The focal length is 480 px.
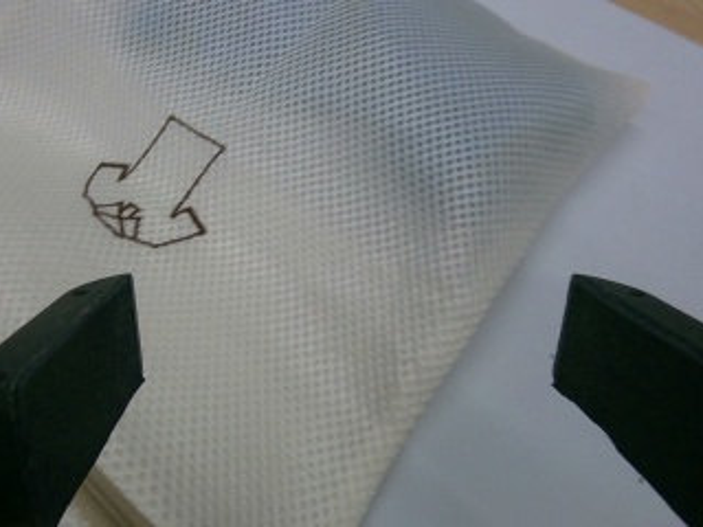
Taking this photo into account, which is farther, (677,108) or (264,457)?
(677,108)

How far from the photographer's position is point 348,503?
0.530 feet

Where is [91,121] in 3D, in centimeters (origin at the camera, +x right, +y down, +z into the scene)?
(-12.3, -6.7, 21.4)

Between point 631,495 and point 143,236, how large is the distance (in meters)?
0.212

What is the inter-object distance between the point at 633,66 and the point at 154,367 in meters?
0.314

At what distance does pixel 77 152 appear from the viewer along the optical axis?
208mm

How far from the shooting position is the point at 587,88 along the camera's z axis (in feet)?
0.760

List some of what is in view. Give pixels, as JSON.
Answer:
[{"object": "mesh", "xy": [304, 165]}]

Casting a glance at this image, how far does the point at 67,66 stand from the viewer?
0.718 ft

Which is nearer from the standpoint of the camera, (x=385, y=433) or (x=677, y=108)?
(x=385, y=433)

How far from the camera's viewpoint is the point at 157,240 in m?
0.196

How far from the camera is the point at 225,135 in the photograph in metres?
0.214

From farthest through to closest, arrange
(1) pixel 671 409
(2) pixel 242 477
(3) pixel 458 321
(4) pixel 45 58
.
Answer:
(4) pixel 45 58, (3) pixel 458 321, (2) pixel 242 477, (1) pixel 671 409

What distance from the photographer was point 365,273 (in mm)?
197

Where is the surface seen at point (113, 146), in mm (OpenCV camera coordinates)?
(-110, -55, 211)

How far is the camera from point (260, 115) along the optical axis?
215mm

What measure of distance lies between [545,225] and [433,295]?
0.080m

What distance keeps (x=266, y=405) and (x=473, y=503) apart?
0.080 metres
